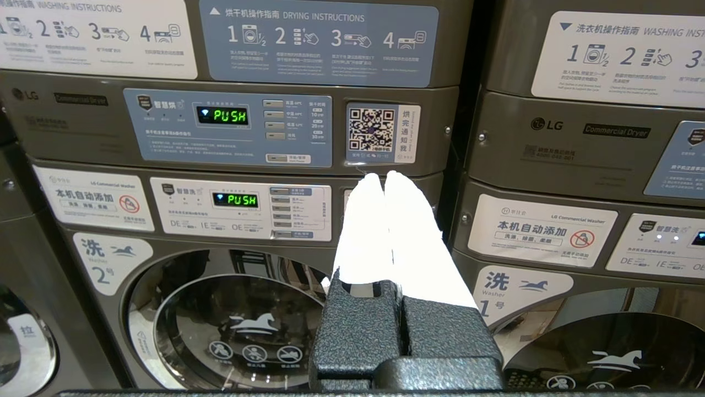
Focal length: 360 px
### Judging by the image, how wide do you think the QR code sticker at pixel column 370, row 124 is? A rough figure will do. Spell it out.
Six centimetres

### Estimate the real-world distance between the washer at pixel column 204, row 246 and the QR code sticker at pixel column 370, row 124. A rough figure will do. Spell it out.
Thirty-five centimetres

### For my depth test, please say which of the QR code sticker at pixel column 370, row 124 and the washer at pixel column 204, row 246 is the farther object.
The washer

